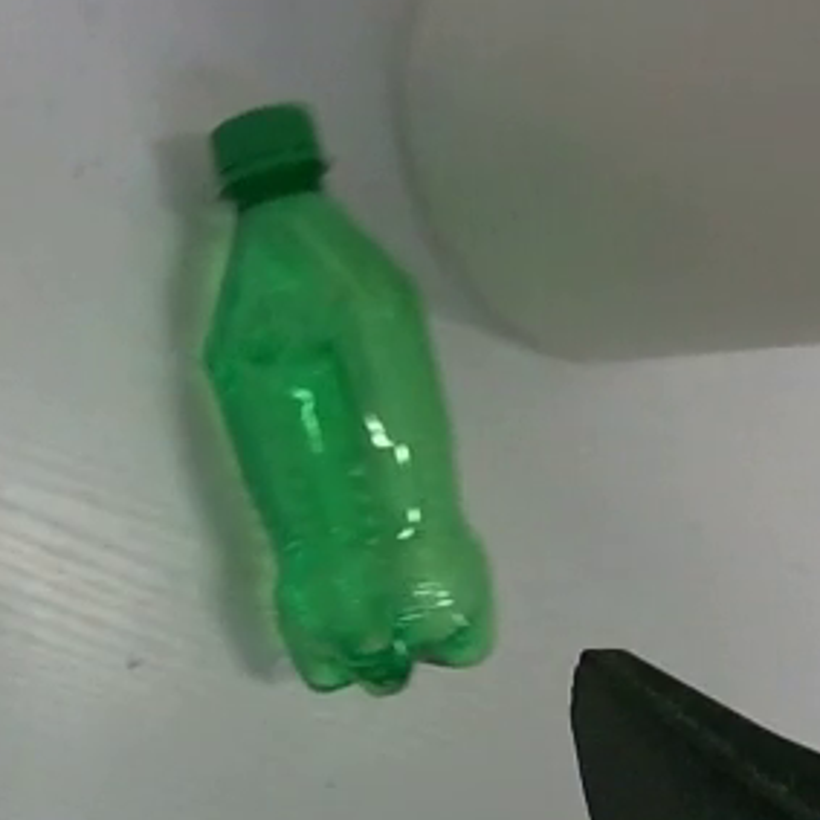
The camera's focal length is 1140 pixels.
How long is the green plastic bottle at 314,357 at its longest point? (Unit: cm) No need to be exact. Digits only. 16
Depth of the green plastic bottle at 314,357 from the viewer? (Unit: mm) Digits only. 304
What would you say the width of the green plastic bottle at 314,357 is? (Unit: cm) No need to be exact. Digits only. 6
